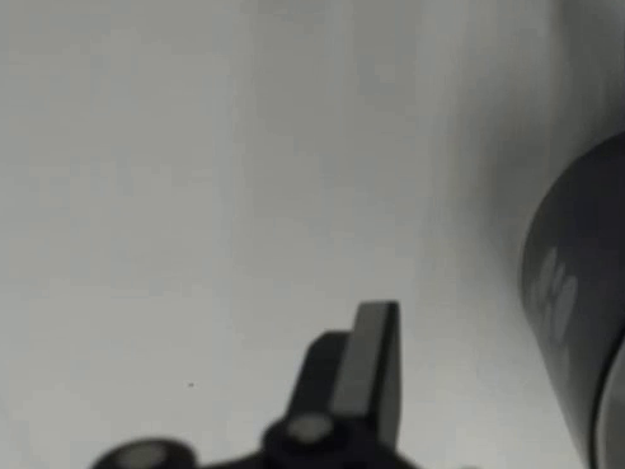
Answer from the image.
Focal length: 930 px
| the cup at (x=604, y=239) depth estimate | 7 inches. |
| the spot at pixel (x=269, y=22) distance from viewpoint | 9 inches. |
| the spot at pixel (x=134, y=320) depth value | 10 inches. |
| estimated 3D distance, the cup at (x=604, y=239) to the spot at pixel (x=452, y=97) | 3 inches. |
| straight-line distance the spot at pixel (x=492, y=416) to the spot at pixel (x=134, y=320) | 4 inches. |
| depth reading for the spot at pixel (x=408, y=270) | 10 inches. |
